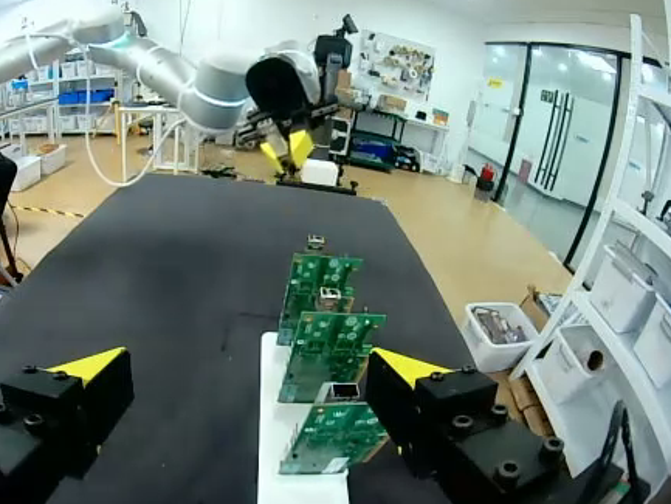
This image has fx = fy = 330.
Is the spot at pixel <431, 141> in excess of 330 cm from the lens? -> Yes.
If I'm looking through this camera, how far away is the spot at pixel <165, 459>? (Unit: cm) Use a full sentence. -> Relative to the camera, the spot at pixel <165, 459> sits at a depth of 21.8 cm.
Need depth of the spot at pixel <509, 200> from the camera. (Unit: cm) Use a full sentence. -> The depth of the spot at pixel <509, 200> is 385.4 cm.
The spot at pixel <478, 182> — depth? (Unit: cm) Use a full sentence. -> The camera is separated from the spot at pixel <478, 182> by 395.4 cm.
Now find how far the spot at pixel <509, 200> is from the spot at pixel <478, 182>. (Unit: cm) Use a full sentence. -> The spot at pixel <478, 182> and the spot at pixel <509, 200> are 49.3 cm apart.
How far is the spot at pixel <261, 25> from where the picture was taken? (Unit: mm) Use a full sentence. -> Measured from the camera, the spot at pixel <261, 25> is 3334 mm away.
